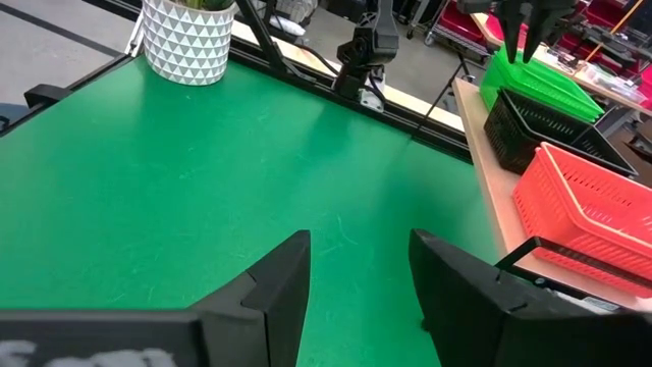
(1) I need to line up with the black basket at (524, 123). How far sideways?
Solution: Seen from the wrist camera, the black basket is offset from the fingertips by 8.1 inches right.
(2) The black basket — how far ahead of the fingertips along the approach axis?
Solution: Looking down the gripper's axis, the fingertips are behind the black basket by 10.7 inches.
